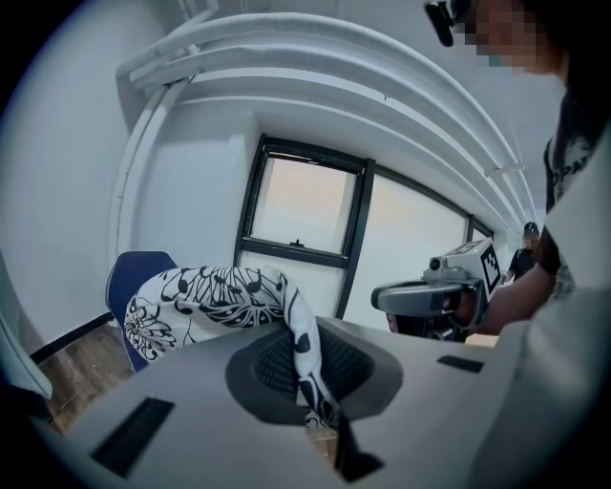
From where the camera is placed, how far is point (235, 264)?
104.9 centimetres

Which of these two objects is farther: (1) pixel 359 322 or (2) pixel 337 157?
(1) pixel 359 322

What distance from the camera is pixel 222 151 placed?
2.405 ft

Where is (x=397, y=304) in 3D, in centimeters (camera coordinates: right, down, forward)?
(9.5, 6.2, 13.0)

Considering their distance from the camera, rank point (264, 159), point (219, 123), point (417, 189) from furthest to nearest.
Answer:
point (417, 189)
point (264, 159)
point (219, 123)

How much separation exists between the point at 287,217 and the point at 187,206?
72.1 centimetres

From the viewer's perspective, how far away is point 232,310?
10.4 centimetres

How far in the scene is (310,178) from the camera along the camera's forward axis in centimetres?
112.1

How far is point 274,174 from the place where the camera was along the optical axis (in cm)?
109.5

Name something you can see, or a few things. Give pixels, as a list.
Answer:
- chair [129,287]
- fabric [304,356]

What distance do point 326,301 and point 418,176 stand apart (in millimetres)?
1416

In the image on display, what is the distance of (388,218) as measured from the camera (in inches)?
45.90

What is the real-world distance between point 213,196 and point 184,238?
33.3 centimetres

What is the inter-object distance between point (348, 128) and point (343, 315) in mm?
1405

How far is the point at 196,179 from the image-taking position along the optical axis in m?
0.736

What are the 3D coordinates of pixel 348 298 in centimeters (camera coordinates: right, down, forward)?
(37.0, 46.6, 118.9)

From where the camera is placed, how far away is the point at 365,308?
4.017ft

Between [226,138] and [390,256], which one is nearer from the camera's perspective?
[226,138]
